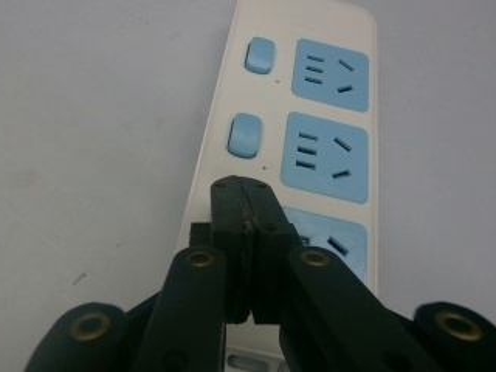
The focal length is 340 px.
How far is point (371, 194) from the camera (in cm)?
12.8
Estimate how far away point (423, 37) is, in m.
0.210
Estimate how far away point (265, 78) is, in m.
0.144
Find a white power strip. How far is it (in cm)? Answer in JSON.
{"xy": [292, 132], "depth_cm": 13.4}
